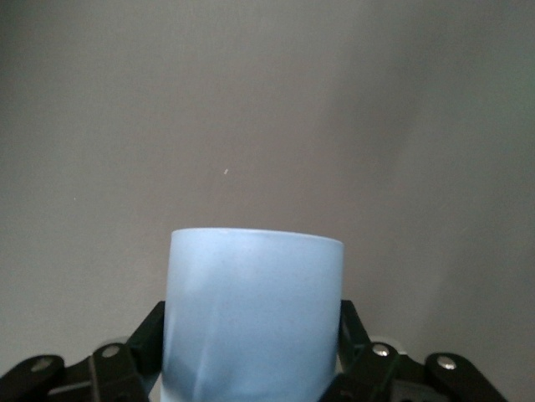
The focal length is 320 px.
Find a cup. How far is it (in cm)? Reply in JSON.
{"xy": [255, 295], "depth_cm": 10.7}
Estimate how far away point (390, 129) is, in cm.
43.3
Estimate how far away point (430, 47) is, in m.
0.42
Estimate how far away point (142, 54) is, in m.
0.41
